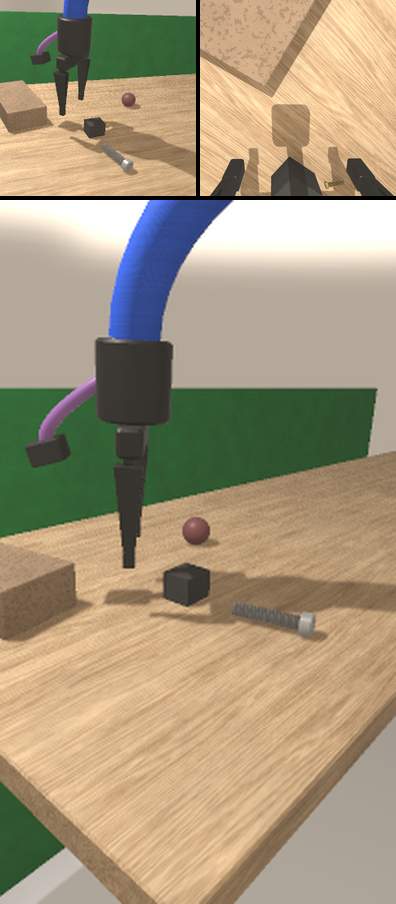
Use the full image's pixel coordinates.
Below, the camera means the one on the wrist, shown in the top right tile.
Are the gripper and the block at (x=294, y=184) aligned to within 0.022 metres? No
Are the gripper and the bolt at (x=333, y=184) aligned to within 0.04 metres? No
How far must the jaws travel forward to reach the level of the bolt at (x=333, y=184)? 5.6 centimetres
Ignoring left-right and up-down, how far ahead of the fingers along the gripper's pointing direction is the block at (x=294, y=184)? 2.5 centimetres
